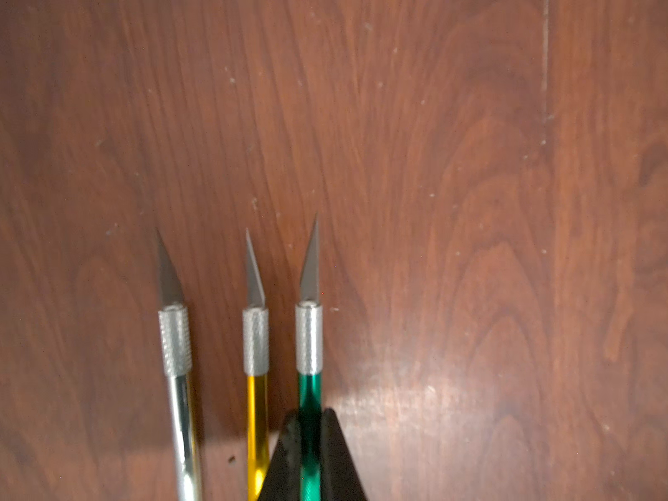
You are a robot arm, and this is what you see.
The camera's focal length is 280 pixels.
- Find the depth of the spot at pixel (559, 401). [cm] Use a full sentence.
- The depth of the spot at pixel (559, 401) is 11.9 centimeters.
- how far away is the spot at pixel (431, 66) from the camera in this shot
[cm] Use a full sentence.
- In this image, the depth of the spot at pixel (431, 66) is roughly 9.7 centimeters.
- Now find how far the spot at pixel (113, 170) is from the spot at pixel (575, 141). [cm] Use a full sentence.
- The distance separating the spot at pixel (575, 141) and the spot at pixel (113, 170) is roughly 15.7 centimeters.
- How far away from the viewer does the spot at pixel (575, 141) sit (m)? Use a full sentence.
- Measured from the camera, the spot at pixel (575, 141) is 0.108 meters away.
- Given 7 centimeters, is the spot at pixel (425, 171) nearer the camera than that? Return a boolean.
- false
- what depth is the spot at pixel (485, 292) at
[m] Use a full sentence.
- The z-distance from the camera to the spot at pixel (485, 292) is 0.109 meters.
